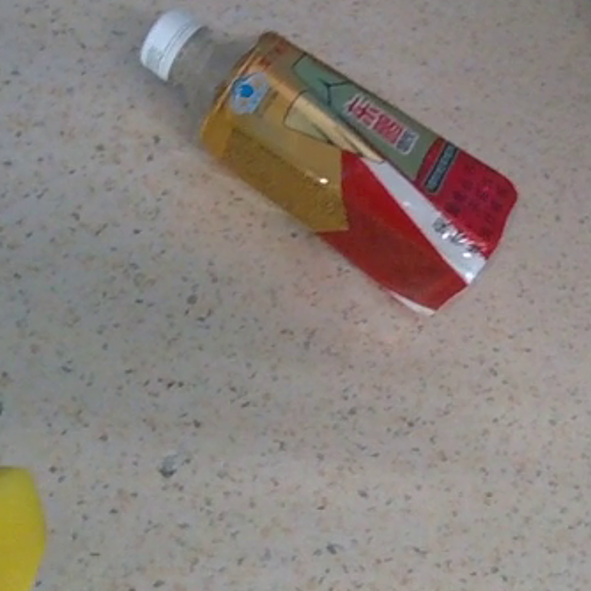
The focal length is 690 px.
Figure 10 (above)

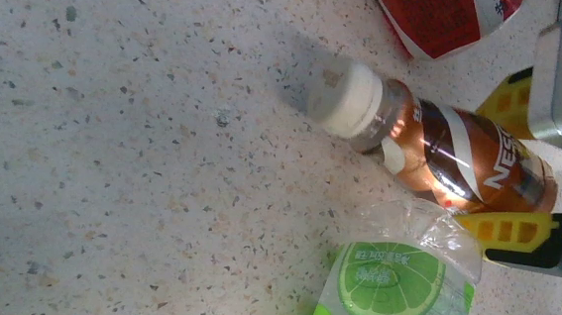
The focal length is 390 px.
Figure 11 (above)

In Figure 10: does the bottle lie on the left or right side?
right

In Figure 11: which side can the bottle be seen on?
right

